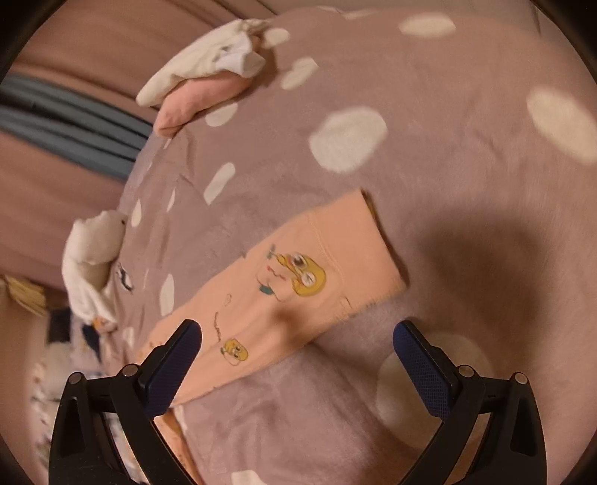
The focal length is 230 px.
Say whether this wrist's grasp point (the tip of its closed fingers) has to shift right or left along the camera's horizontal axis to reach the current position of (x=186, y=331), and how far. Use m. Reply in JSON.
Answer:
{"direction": "left", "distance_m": 0.053}

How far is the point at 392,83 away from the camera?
184 mm

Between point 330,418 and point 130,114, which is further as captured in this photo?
point 130,114

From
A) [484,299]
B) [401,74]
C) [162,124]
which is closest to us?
[484,299]

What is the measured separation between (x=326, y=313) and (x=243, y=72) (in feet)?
1.177

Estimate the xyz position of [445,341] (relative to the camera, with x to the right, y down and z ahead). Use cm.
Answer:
(9.5, 5.5, 11.8)

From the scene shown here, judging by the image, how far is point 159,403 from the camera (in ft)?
0.204

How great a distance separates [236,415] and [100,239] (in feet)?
1.868

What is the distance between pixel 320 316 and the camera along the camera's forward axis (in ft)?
0.584

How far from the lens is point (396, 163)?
168 mm

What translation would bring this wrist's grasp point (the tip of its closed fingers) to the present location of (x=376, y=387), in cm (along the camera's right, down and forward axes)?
(5.5, 5.7, 0.9)

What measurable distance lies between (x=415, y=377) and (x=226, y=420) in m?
0.237

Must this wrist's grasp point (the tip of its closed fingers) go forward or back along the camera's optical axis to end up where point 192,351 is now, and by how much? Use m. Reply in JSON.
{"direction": "back", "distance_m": 0.031}

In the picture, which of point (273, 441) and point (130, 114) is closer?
point (273, 441)

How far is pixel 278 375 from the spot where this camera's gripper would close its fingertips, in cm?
9.8

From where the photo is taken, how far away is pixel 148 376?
0.203ft

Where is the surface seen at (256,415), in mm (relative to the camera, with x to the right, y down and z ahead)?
(-41, 161, 191)

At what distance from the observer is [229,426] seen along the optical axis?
0.687 feet

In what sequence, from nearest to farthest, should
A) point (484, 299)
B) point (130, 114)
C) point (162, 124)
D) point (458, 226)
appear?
1. point (484, 299)
2. point (458, 226)
3. point (162, 124)
4. point (130, 114)

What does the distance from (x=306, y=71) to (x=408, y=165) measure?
0.257 m

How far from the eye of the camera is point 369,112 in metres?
0.197

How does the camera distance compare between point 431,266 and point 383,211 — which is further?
point 383,211

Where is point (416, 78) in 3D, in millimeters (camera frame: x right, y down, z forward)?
(128, -190, 165)

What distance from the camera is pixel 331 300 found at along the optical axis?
175 mm

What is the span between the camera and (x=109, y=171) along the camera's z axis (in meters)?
0.911

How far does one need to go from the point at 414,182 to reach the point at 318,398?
187mm

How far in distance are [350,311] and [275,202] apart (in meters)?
0.141
